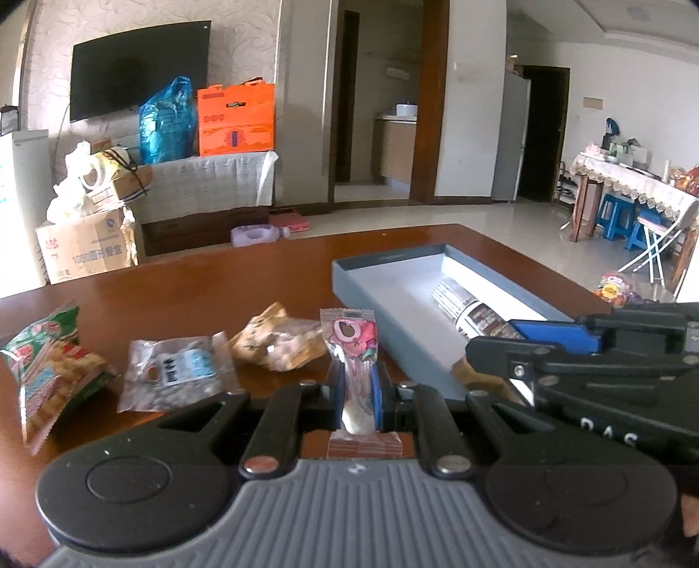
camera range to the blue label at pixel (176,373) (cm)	21.5
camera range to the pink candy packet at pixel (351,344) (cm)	17.2
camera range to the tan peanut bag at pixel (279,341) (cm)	24.6
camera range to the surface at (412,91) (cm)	340.3
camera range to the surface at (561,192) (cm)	365.3
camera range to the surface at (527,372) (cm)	11.2
